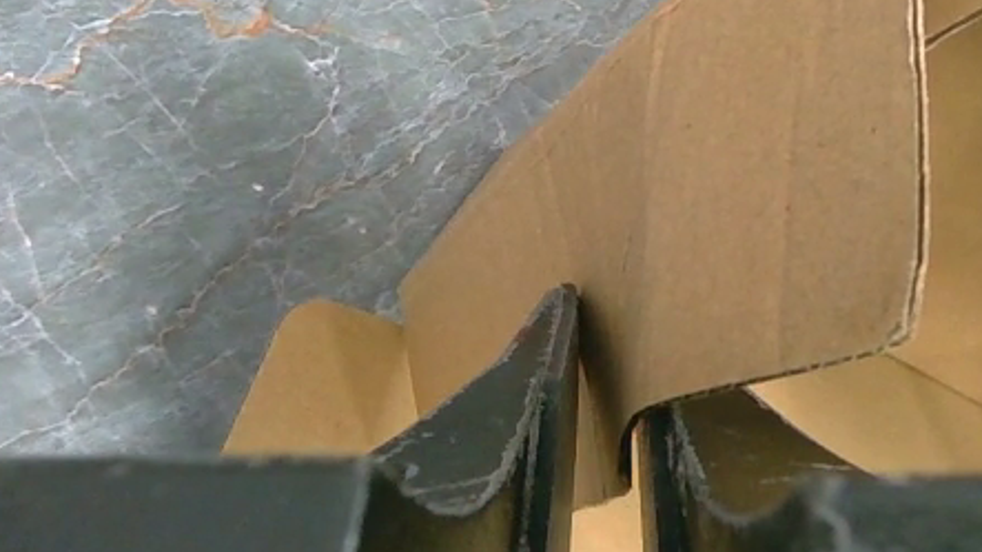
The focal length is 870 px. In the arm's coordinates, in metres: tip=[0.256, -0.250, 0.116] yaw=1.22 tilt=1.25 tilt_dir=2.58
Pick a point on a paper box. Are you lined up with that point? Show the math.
Paper box: at (947, 169)
Going straight down, the gripper lands at: (432, 364)
Offset right in the picture ≈ 0.113 m
Offset up in the picture ≈ 0.051 m
Picture right, in the arm's axes = (cos(yaw), sin(yaw)) = (cos(1.22), sin(1.22)) = (0.344, 0.939)
Picture up, in the arm's axes = (-sin(yaw), cos(yaw)) = (-0.939, 0.344)
Move = offset right · picture right + offset up · picture up = 0.113 · (0.344, 0.939) + 0.051 · (-0.939, 0.344) = (-0.009, 0.124) m
New position = tip + move = (0.256, -0.250) + (-0.009, 0.124) = (0.247, -0.126) m
Length of the move = √((-0.009)² + 0.124²) = 0.124 m
Lined up (within 0.02 m)? 0.124 ≥ 0.02, so no
